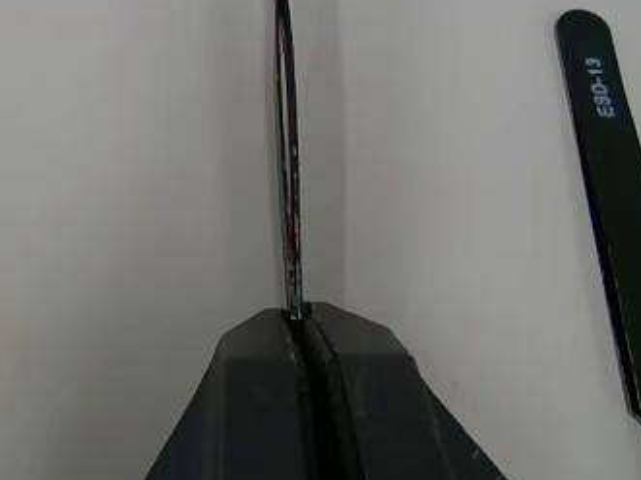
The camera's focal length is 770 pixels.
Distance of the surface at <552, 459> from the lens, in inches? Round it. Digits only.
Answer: 4
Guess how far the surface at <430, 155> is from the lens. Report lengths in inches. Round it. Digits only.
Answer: 5
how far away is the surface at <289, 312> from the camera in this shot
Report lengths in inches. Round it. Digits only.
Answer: 4
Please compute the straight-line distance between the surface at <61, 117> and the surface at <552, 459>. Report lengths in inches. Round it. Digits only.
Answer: 3
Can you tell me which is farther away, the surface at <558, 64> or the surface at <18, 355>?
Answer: surface at <558, 64>
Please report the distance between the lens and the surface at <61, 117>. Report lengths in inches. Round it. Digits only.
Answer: 5
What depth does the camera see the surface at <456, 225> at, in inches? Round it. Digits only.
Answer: 5
